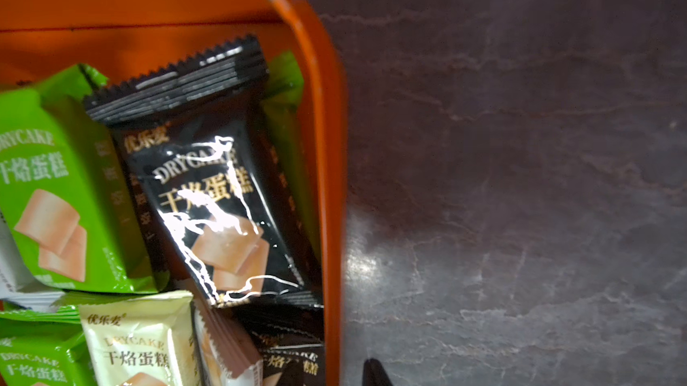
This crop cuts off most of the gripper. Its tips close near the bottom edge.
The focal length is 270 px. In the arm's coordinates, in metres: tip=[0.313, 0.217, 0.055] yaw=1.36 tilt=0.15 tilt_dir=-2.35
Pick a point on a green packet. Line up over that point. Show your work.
Green packet: at (44, 152)
Where the gripper would land: (342, 296)
Error right in the image ≈ -0.093 m
Error up in the image ≈ 0.070 m
Image right, in the arm's axes = (cos(yaw), sin(yaw)) = (cos(1.36), sin(1.36)) = (0.209, 0.978)
Image up, in the arm's axes = (-sin(yaw), cos(yaw)) = (-0.978, 0.209)
Move = error right * image right + error up * image up = -0.093 * (0.209, 0.978) + 0.070 * (-0.978, 0.209) = (-0.088, -0.076) m
New position = tip + move = (0.313, 0.217) + (-0.088, -0.076) = (0.225, 0.141) m
Distance to move = sqrt((-0.088)^2 + (-0.076)^2) = 0.116 m
Lined up already (within 0.02 m)? 0.116 >= 0.02, so no
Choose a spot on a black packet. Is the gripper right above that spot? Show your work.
Black packet: at (181, 117)
Where the gripper would land: (342, 296)
Error right in the image ≈ -0.045 m
Error up in the image ≈ 0.079 m
Image right, in the arm's axes = (cos(yaw), sin(yaw)) = (cos(1.36), sin(1.36)) = (0.209, 0.978)
Image up, in the arm's axes = (-sin(yaw), cos(yaw)) = (-0.978, 0.209)
Move = error right * image right + error up * image up = -0.045 * (0.209, 0.978) + 0.079 * (-0.978, 0.209) = (-0.087, -0.027) m
New position = tip + move = (0.313, 0.217) + (-0.087, -0.027) = (0.226, 0.190) m
Distance to move = sqrt((-0.087)^2 + (-0.027)^2) = 0.091 m
Lined up (within 0.02 m)? 0.091 >= 0.02, so no
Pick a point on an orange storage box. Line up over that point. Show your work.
Orange storage box: at (20, 32)
Where the gripper would land: (342, 296)
Error right in the image ≈ -0.122 m
Error up in the image ≈ 0.107 m
Image right, in the arm's axes = (cos(yaw), sin(yaw)) = (cos(1.36), sin(1.36)) = (0.209, 0.978)
Image up, in the arm's axes = (-sin(yaw), cos(yaw)) = (-0.978, 0.209)
Move = error right * image right + error up * image up = -0.122 * (0.209, 0.978) + 0.107 * (-0.978, 0.209) = (-0.130, -0.097) m
New position = tip + move = (0.313, 0.217) + (-0.130, -0.097) = (0.183, 0.120) m
Distance to move = sqrt((-0.130)^2 + (-0.097)^2) = 0.162 m
Lined up already (within 0.02 m)? 0.162 >= 0.02, so no
